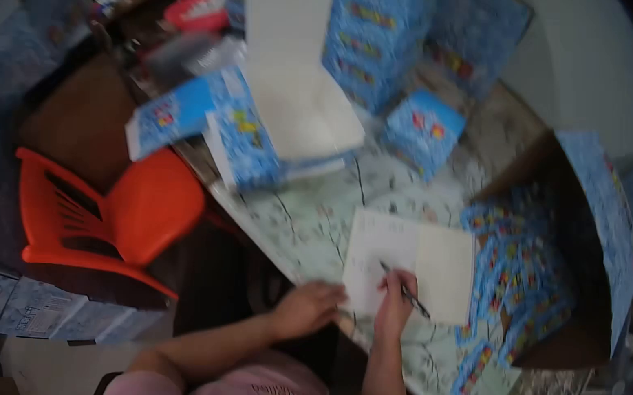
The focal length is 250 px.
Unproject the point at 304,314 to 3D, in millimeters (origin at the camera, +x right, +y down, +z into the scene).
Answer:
(-16, 180, 358)

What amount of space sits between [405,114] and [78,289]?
102.4 centimetres

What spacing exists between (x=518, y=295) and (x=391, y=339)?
0.387 meters

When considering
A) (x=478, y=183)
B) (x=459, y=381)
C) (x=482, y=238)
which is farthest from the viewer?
(x=478, y=183)

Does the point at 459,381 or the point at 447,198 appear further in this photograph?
the point at 447,198

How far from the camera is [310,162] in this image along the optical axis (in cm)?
41.7

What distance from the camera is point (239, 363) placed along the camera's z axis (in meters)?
0.304

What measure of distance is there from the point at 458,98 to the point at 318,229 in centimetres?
66.2

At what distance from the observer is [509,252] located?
473mm

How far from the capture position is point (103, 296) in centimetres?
52.5

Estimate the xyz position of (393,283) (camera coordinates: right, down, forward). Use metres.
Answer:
(0.127, 0.137, 0.378)

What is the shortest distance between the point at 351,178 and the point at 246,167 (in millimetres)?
223

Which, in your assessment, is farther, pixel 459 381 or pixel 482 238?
pixel 482 238

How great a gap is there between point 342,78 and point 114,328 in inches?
45.78

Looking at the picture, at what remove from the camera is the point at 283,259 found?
452mm

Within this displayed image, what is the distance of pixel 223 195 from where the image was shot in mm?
493

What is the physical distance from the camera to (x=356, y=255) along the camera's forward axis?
46.7cm

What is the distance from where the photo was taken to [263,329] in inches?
13.34

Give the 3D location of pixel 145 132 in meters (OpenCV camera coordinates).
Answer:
(-0.401, -0.163, 0.484)

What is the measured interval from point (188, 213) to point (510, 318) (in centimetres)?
91.1

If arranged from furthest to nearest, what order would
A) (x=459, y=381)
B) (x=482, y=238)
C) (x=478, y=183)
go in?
(x=478, y=183) → (x=482, y=238) → (x=459, y=381)

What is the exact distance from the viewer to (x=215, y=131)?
19.37 inches
